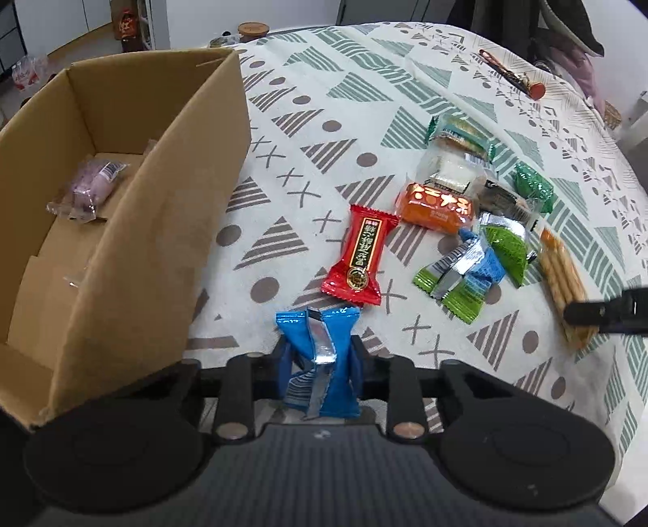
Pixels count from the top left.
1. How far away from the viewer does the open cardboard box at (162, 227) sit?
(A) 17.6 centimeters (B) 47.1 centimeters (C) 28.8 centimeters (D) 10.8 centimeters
D
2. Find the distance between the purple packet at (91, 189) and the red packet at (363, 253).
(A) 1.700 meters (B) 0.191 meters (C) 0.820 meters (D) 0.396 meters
B
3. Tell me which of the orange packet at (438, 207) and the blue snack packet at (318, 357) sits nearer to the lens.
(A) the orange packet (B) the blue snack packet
B
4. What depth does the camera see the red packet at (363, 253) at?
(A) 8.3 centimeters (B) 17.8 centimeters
B
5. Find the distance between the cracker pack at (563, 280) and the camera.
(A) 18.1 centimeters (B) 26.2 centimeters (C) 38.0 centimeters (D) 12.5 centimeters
A
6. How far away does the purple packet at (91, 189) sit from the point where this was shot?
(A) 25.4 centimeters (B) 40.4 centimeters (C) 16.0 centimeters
C
